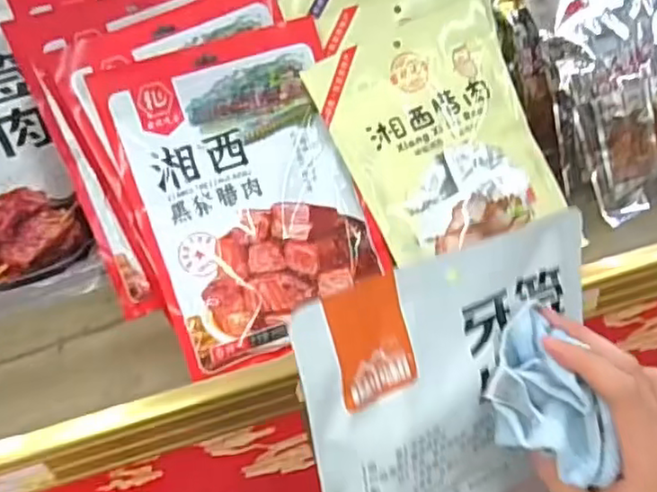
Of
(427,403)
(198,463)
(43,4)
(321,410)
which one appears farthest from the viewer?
(198,463)

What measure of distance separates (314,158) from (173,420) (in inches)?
11.37

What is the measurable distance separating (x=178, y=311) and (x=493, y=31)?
432mm

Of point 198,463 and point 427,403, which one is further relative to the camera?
point 198,463

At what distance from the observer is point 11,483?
0.58 meters

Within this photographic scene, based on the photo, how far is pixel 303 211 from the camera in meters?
0.63

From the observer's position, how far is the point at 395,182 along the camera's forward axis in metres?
0.64

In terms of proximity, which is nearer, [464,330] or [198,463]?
[464,330]

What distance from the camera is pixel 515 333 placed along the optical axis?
36.8 cm

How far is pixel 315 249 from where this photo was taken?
2.046ft

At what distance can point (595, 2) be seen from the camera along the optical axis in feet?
2.18

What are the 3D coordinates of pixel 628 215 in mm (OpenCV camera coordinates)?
(350, -36, 724)

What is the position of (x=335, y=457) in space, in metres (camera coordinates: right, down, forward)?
(0.004, 0.106, 0.323)

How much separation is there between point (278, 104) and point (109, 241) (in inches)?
9.00

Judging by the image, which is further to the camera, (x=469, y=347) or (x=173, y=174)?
(x=173, y=174)

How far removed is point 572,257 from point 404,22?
347 millimetres

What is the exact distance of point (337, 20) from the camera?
64.4 centimetres

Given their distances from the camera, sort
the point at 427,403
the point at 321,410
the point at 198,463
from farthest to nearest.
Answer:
the point at 198,463 → the point at 427,403 → the point at 321,410

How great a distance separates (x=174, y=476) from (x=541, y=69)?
23.15 inches

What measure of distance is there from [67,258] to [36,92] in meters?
0.18

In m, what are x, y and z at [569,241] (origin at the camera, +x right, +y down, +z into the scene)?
(0.156, -0.003, 0.405)

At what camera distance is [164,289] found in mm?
623

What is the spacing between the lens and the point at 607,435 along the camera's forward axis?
339mm
